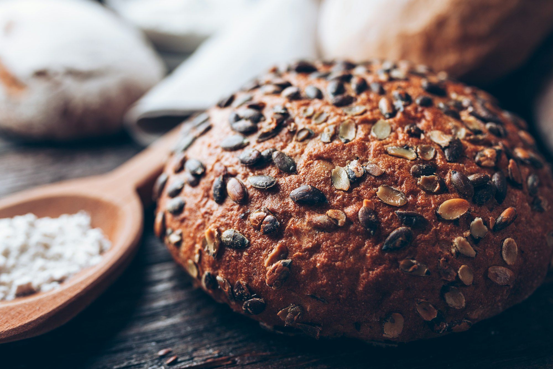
Query: Figure out whether the pumpkin seed @ (x=308, y=195) or the spoon handle is nearer the camera.
Result: The pumpkin seed.
Query: If I drew a straight line from the pumpkin seed @ (x=308, y=195) to the spoon handle @ (x=145, y=166), how long would it be, in centimetres? No need to be exact.
Result: Roughly 11 centimetres.
Query: What's the overall length of the pumpkin seed @ (x=308, y=195), in centimetres? No need to be exact.
Result: Roughly 1 centimetre.
